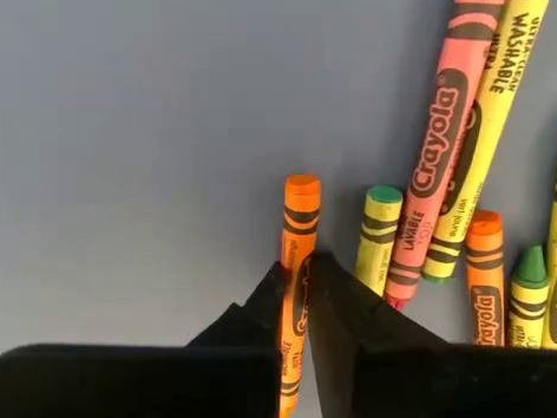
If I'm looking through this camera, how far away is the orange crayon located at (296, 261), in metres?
0.103 m
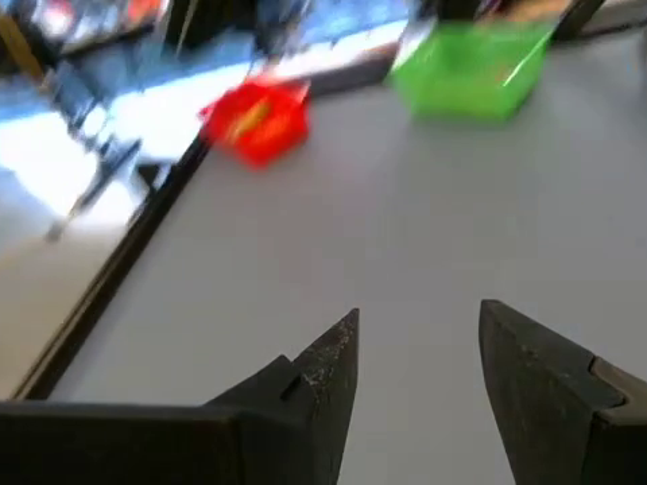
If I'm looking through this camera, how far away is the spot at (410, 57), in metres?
0.523 m
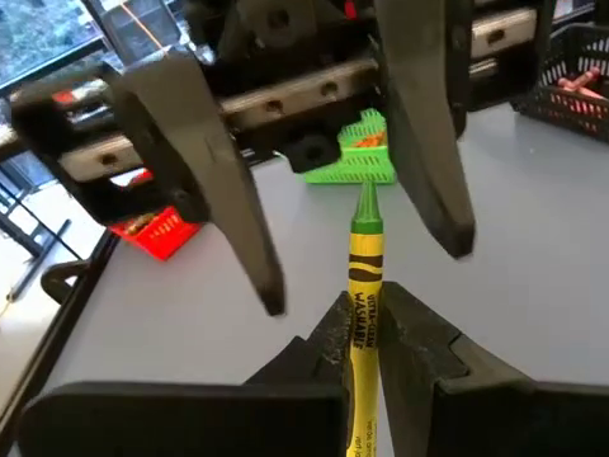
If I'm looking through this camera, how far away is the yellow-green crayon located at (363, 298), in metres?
0.094 m
